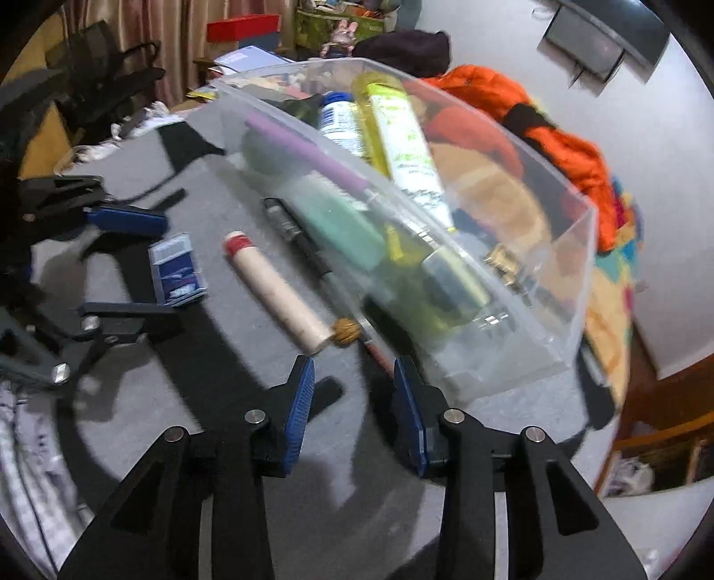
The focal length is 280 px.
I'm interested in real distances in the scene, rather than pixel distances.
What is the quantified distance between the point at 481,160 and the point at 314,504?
262mm

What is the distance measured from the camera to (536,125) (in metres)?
0.437

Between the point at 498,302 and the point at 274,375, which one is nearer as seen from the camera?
the point at 498,302

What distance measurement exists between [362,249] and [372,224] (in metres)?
0.020

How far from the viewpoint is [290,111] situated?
181mm

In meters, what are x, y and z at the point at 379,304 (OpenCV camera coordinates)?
(0.016, 0.005, 0.155)

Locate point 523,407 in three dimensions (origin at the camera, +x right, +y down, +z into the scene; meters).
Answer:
(0.108, 0.070, 0.139)

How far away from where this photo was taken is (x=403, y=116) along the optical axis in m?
0.163

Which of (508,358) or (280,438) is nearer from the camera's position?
(280,438)

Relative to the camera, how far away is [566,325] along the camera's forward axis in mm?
83

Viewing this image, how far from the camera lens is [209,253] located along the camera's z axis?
0.153 m

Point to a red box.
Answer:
(243, 26)

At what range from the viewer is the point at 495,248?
0.595ft

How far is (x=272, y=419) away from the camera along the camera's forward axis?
76mm

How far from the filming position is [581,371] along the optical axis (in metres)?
0.150

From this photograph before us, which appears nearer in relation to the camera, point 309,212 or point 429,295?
point 429,295

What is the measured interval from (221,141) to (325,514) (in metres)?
0.286

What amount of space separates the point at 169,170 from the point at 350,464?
0.249m
